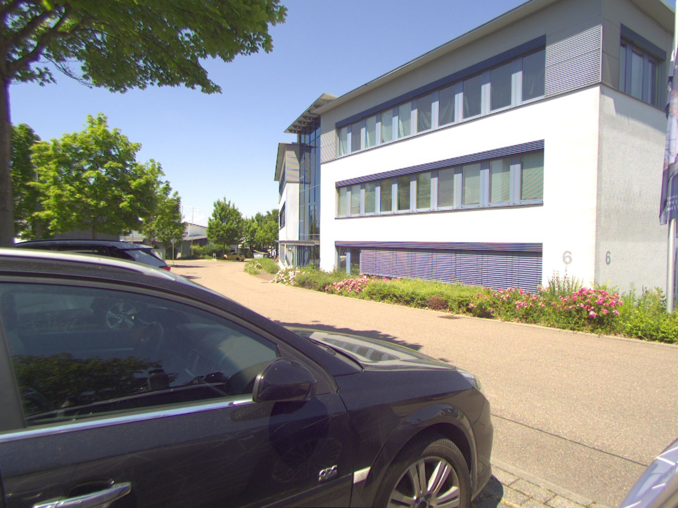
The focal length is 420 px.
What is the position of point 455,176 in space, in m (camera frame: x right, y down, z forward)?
(4.62, -2.95, 16.65)

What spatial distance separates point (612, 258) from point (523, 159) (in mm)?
4078

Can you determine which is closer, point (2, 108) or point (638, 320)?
point (2, 108)

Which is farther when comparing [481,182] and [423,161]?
[423,161]

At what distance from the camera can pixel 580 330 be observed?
884 centimetres

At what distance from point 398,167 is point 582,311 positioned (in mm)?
11586

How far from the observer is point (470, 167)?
643 inches

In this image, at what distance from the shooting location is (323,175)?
80.7 feet

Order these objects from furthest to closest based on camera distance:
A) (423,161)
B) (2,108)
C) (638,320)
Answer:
(423,161) > (638,320) > (2,108)

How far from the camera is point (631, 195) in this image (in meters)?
13.2

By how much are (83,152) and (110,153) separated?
132 cm

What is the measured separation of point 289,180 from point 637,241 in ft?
77.8

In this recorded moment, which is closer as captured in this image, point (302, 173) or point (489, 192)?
point (489, 192)

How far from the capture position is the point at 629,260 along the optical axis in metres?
13.3

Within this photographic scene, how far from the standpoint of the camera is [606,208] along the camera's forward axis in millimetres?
12309

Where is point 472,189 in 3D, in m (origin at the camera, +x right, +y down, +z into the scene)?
(5.26, -2.45, 16.67)

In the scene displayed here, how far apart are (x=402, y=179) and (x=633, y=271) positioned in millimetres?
10920

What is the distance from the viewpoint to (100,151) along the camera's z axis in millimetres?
22249

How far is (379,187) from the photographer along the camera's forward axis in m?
20.6

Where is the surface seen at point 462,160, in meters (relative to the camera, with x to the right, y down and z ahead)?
(4.74, -3.48, 16.24)

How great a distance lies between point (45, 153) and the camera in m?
22.0

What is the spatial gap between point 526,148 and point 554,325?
22.6 feet

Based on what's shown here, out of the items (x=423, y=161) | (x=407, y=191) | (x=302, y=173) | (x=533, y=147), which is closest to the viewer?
(x=533, y=147)
